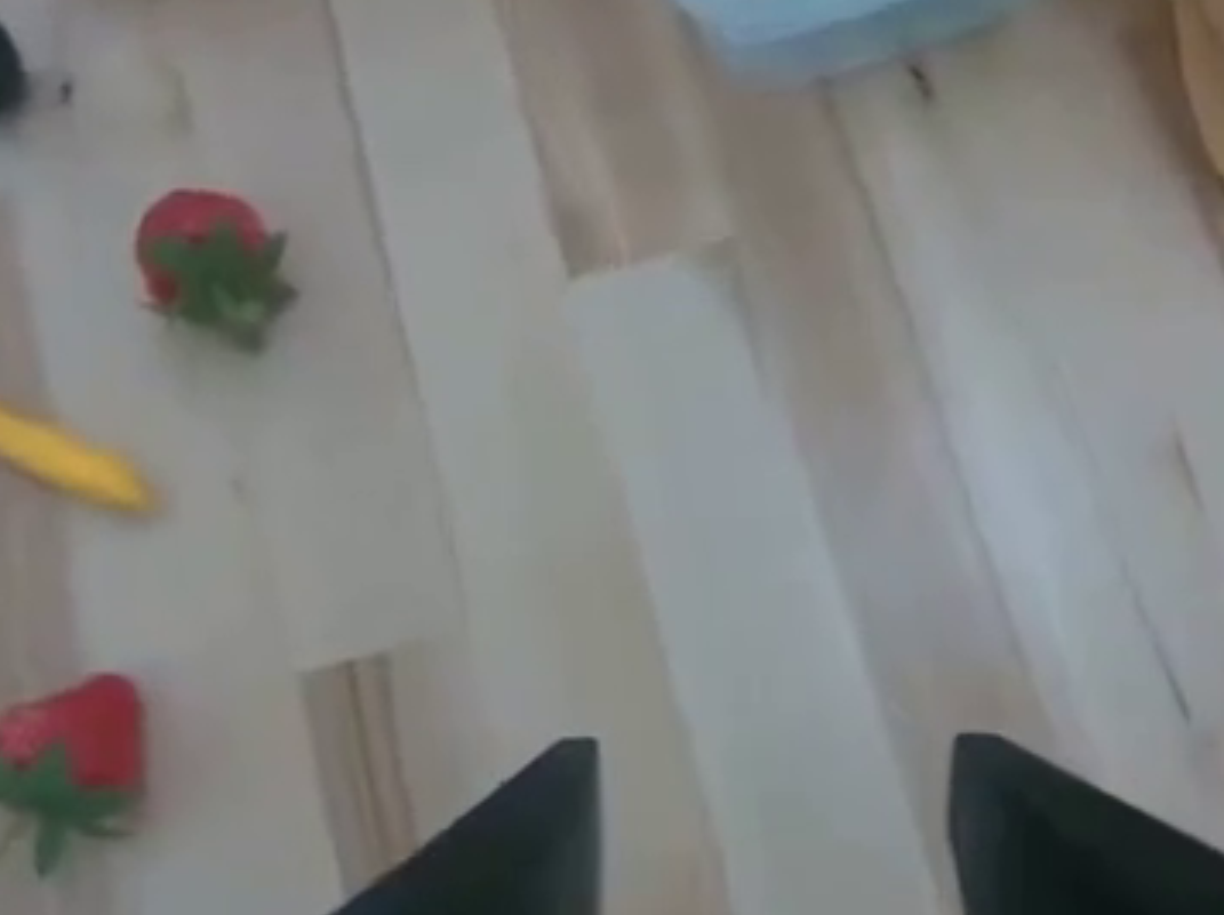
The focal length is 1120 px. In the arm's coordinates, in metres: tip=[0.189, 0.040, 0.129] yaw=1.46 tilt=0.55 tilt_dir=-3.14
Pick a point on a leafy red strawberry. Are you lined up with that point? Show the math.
Leafy red strawberry: at (56, 762)
Where the gripper would land: (765, 789)
Gap right in the image ≈ -0.154 m
Gap up in the image ≈ 0.005 m
Image right, in the arm's axes = (cos(yaw), sin(yaw)) = (cos(1.46), sin(1.46)) = (0.111, 0.994)
Image up, in the arm's axes = (-sin(yaw), cos(yaw)) = (-0.994, 0.111)
Move = gap right * image right + gap up * image up = -0.154 * (0.111, 0.994) + 0.005 * (-0.994, 0.111) = (-0.022, -0.153) m
Target = tip + move = (0.189, 0.040) + (-0.022, -0.153) = (0.167, -0.113) m
Distance to move = sqrt((-0.022)^2 + (-0.153)^2) = 0.155 m
Lined up (within 0.02 m)? 0.155 >= 0.02, so no
